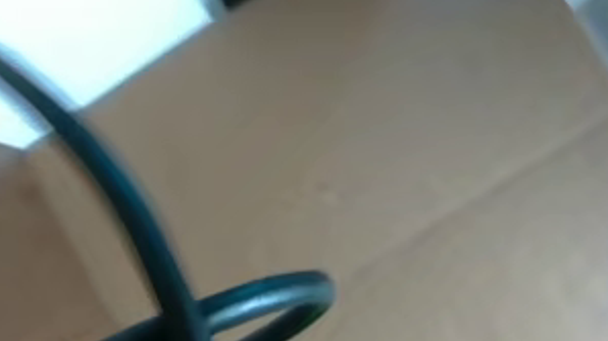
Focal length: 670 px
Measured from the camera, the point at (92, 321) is 88.2cm away.
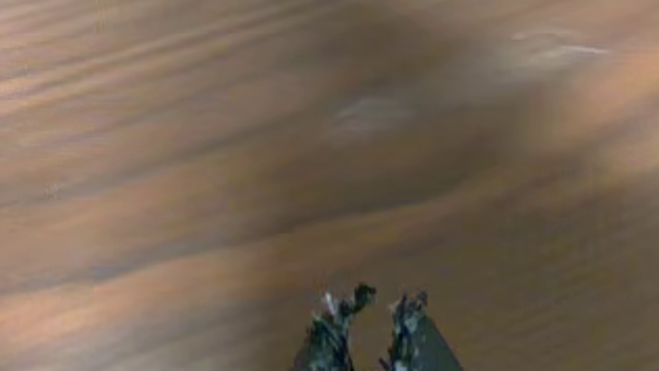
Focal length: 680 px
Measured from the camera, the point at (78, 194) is 19.8cm away.
